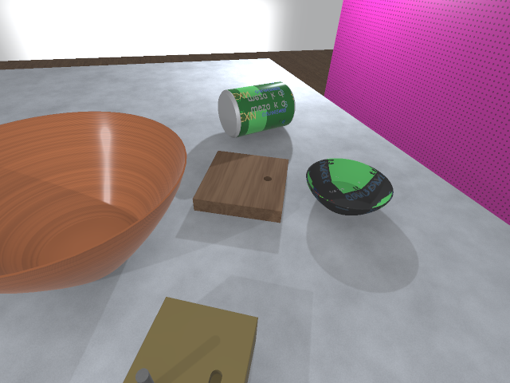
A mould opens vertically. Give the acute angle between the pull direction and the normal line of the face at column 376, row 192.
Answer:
50 degrees
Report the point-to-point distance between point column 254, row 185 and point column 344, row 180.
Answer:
12.4 cm
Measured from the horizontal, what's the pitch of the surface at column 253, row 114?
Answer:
74 degrees
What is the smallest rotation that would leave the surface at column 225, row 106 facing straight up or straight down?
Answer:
90 degrees
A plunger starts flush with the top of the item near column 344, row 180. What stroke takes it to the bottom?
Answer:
2.4 cm
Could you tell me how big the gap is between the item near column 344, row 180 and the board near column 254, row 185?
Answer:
2.5 cm
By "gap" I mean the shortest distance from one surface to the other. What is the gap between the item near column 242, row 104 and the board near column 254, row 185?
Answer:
5.3 cm
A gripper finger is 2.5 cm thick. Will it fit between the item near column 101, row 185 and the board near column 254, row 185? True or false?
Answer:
True
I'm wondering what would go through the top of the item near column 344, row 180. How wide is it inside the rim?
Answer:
9.7 cm
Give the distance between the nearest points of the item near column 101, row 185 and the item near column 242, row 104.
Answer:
15.7 cm
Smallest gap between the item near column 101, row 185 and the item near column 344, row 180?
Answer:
14.6 cm
